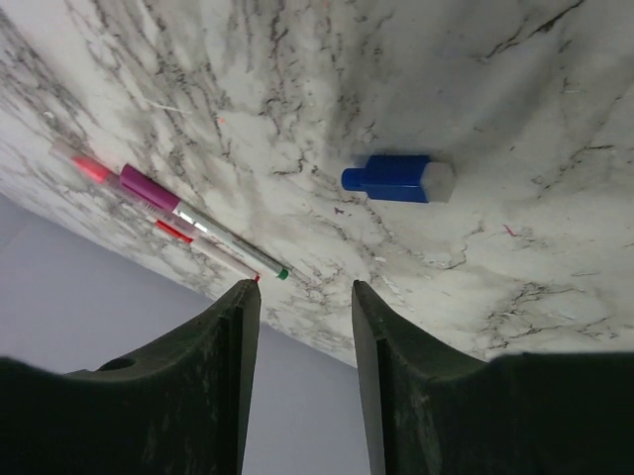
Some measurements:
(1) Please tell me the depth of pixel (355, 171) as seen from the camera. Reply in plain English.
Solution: Along the camera's viewing axis, pixel (355, 171) is 0.145 meters out.
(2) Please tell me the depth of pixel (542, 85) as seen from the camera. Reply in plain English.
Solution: Along the camera's viewing axis, pixel (542, 85) is 0.092 meters out.
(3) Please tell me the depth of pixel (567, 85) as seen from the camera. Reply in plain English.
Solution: Along the camera's viewing axis, pixel (567, 85) is 0.089 meters out.
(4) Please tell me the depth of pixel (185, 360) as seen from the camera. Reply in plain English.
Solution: Along the camera's viewing axis, pixel (185, 360) is 0.075 meters out.
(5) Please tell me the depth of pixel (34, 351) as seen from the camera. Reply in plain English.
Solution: Along the camera's viewing axis, pixel (34, 351) is 0.647 meters out.
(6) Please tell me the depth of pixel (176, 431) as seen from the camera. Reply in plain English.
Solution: Along the camera's viewing axis, pixel (176, 431) is 0.064 meters out.
